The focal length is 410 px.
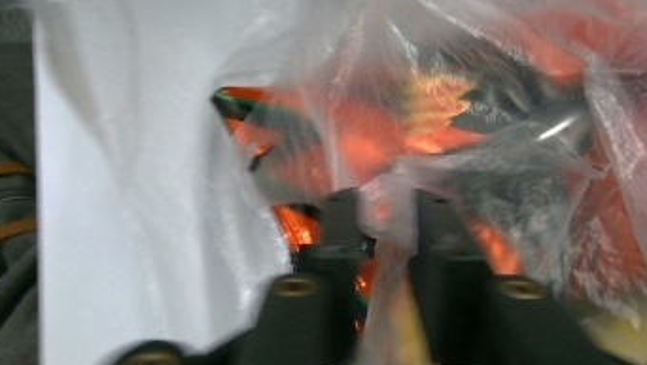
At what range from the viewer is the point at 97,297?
18.3cm

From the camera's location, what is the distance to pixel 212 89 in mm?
233

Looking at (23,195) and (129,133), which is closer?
(129,133)

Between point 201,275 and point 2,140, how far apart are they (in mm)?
255

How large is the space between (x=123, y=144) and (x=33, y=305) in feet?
0.51

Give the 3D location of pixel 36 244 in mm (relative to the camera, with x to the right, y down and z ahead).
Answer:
(-203, 44, 298)

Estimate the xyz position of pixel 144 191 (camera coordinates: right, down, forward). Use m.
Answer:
(-0.087, 0.005, 0.205)

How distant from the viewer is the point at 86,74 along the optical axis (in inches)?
9.46

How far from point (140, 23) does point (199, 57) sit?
4.8 cm

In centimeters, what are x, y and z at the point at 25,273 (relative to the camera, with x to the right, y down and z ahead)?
(-20.6, 6.3, 29.1)

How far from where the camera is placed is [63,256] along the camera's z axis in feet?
0.62

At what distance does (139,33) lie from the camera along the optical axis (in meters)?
0.25

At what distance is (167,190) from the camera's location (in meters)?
0.21

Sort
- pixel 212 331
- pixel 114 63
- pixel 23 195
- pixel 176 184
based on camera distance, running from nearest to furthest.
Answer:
1. pixel 212 331
2. pixel 176 184
3. pixel 114 63
4. pixel 23 195

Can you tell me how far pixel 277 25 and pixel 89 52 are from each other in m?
0.11

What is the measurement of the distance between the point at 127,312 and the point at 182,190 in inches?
2.39

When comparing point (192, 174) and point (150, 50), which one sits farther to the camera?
point (150, 50)

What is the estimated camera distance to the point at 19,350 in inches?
10.42

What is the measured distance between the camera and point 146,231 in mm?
196

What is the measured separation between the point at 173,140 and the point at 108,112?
42 mm

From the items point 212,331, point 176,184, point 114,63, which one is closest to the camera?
point 212,331

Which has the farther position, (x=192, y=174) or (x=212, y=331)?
(x=192, y=174)

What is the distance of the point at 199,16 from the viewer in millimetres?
260
